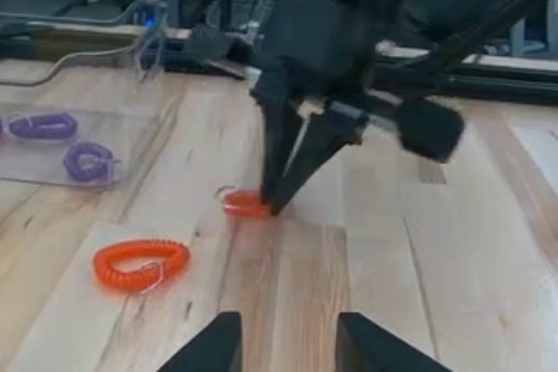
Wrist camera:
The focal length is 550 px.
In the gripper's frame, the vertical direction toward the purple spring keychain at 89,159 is down.
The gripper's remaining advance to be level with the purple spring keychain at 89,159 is 0.337m.
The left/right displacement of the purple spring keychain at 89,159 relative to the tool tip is 0.133m to the left.
